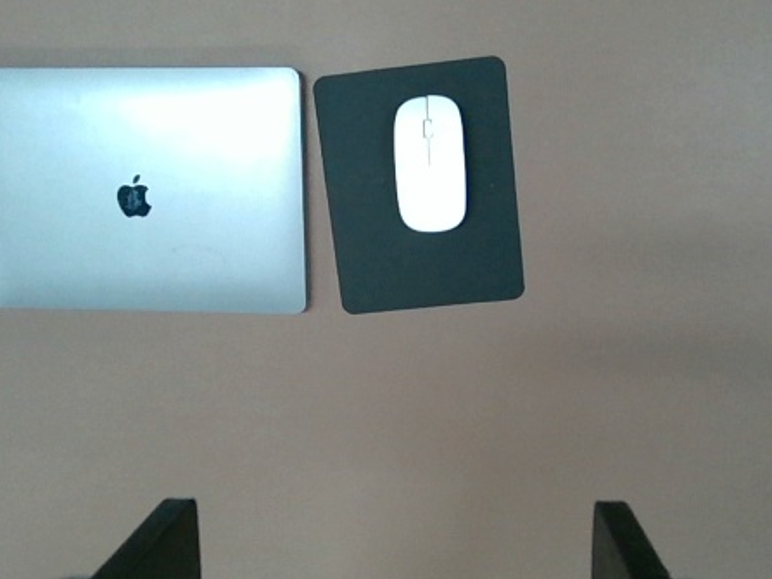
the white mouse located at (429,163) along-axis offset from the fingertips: 40.8 cm.
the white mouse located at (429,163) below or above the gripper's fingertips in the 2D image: Above.
